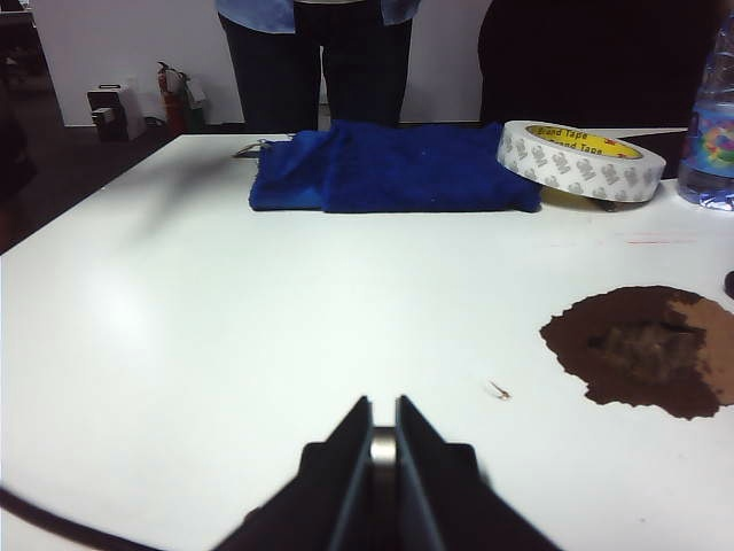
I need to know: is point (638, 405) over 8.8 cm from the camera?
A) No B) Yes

B)

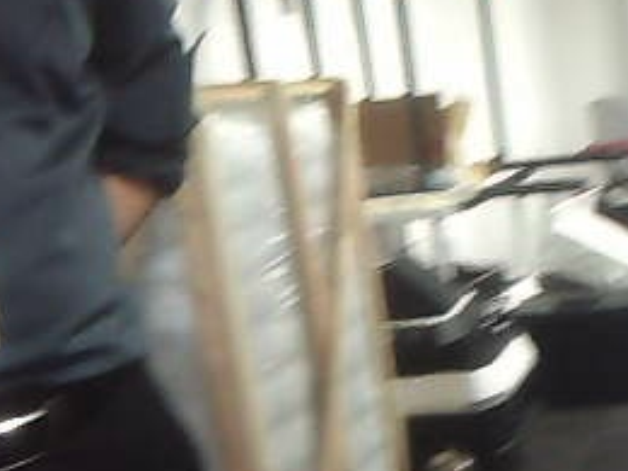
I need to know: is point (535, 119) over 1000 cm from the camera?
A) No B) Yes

A)

